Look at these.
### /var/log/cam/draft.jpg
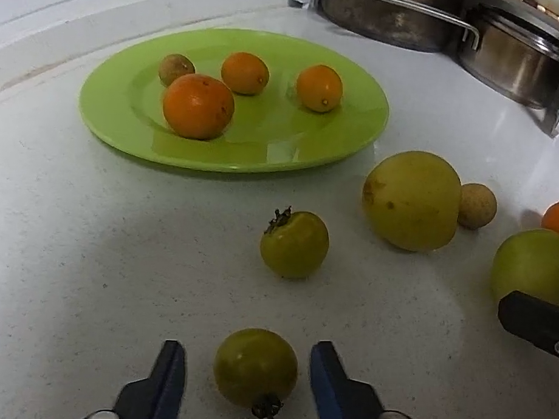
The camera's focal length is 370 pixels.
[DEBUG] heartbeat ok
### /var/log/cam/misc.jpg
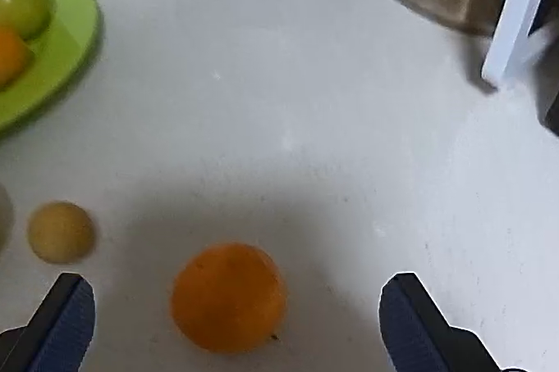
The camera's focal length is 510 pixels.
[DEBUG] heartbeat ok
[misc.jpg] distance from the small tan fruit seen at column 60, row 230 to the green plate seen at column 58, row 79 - 104 millimeters
